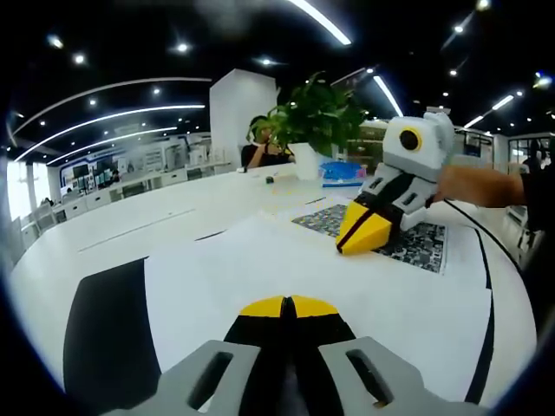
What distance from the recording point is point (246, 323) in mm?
70

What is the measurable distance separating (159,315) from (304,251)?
0.496 ft

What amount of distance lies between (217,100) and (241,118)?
87.7cm

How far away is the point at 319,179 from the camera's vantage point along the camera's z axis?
23.22 inches

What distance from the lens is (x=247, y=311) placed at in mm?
81

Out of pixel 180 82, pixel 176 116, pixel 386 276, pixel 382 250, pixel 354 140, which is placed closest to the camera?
pixel 386 276

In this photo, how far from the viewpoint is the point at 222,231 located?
252 millimetres

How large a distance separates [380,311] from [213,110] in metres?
4.104

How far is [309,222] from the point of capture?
0.254 metres

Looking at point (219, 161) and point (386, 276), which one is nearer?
point (386, 276)

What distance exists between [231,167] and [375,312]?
3.283 m

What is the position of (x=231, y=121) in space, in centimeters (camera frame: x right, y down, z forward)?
(-94.9, -159.3, 291.7)

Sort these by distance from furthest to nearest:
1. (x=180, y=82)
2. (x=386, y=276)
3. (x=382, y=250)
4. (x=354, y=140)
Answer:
1. (x=180, y=82)
2. (x=354, y=140)
3. (x=382, y=250)
4. (x=386, y=276)

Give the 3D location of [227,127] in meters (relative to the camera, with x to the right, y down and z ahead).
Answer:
(-1.062, -1.535, 3.038)

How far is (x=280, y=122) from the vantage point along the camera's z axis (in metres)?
0.508

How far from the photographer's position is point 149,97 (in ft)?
9.136

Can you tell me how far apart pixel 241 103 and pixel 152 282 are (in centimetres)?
342.8

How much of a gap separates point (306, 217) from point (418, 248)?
0.546 feet

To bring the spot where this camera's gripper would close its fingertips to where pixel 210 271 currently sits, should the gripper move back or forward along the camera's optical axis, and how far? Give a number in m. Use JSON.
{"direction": "forward", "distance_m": 0.035}

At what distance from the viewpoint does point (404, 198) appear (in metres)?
0.155

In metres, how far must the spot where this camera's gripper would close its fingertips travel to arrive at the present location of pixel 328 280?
0.041

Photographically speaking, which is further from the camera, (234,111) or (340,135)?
(234,111)

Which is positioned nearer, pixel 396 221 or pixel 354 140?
pixel 396 221

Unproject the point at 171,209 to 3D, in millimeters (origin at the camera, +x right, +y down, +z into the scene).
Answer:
(-275, -3, 383)

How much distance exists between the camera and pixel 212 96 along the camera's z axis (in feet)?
10.312

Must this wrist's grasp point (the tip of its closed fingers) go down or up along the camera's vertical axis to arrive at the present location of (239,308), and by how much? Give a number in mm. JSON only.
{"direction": "down", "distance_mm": 21}

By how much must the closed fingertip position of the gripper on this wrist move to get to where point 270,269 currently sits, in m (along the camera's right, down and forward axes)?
(-0.011, 0.003, 0.038)
